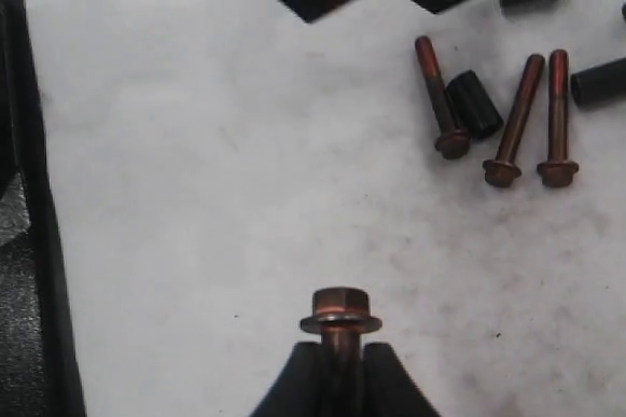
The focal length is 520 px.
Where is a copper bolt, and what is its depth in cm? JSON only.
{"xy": [556, 171], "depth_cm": 27.2}
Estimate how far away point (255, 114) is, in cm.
33.5
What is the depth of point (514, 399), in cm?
27.4
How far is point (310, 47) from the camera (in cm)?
33.1
